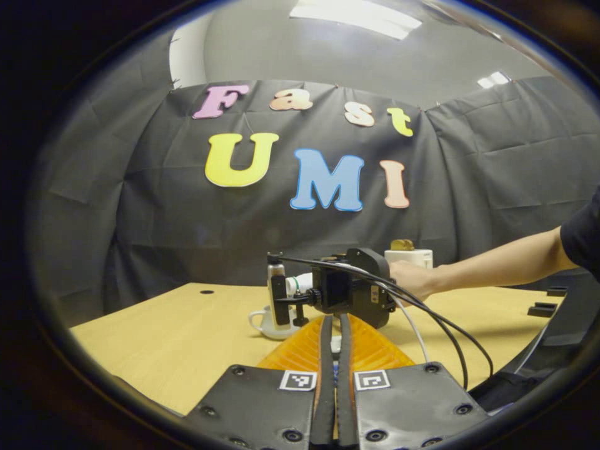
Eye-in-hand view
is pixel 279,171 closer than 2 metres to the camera Yes
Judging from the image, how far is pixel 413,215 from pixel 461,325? 809 millimetres
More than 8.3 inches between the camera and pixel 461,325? Yes
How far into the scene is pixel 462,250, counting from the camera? 808 millimetres
